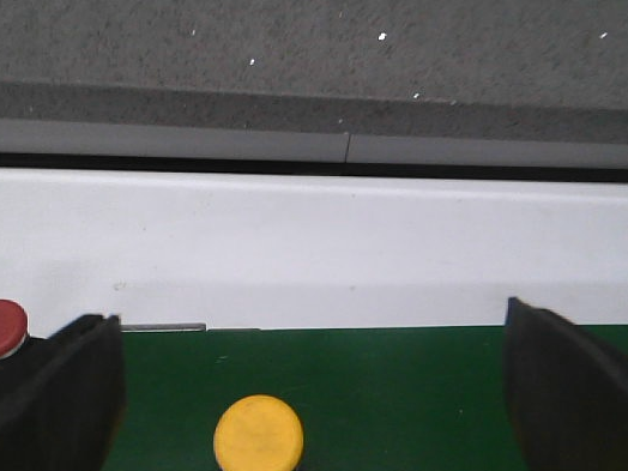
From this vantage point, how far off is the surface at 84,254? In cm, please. 46.7 cm
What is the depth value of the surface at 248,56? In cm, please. 47.7 cm
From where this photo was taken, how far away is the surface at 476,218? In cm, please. 51.6 cm
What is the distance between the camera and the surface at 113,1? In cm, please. 50.8 cm
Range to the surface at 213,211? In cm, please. 50.2 cm
